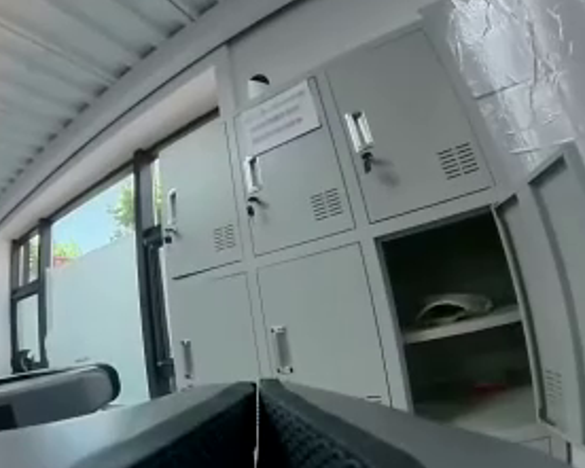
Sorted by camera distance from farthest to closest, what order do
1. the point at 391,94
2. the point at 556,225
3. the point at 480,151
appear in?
the point at 391,94 > the point at 480,151 > the point at 556,225

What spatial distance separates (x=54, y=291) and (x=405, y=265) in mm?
3173

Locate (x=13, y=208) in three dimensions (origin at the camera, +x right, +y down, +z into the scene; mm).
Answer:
(-3028, -259, 2742)

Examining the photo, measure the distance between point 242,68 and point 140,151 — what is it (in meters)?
1.14

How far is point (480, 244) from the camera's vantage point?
90.4 centimetres

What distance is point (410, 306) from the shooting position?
967 mm

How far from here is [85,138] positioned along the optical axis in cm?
204.7

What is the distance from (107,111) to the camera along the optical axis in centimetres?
186.1

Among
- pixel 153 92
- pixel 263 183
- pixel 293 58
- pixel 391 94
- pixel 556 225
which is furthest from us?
pixel 153 92

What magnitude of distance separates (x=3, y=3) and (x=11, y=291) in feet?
11.39

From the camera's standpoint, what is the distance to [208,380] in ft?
2.59

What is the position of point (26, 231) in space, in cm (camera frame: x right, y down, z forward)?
(-319.4, -0.2, 311.2)

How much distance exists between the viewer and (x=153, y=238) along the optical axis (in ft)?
6.56

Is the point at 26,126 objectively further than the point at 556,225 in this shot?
Yes

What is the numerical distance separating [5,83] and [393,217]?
8.193ft

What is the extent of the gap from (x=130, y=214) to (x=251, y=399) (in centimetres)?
246.4

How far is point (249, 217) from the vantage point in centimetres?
81.1

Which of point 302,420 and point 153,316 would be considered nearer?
point 302,420

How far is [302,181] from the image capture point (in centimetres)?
76.0

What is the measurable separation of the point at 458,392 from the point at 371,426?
2.998ft

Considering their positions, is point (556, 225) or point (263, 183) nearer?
point (556, 225)

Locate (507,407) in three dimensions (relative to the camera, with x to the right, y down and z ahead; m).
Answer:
(0.474, 0.377, 0.593)

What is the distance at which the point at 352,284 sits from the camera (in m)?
0.67
